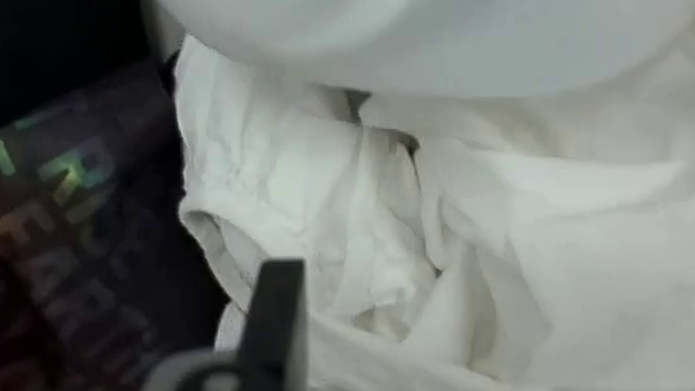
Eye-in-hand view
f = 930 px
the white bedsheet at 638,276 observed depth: 26.8 centimeters
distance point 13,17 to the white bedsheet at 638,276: 30.3 centimeters
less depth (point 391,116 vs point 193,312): point 391,116
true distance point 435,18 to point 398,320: 13.2 centimeters
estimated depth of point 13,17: 42.7 centimeters
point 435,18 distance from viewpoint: 21.4 centimeters
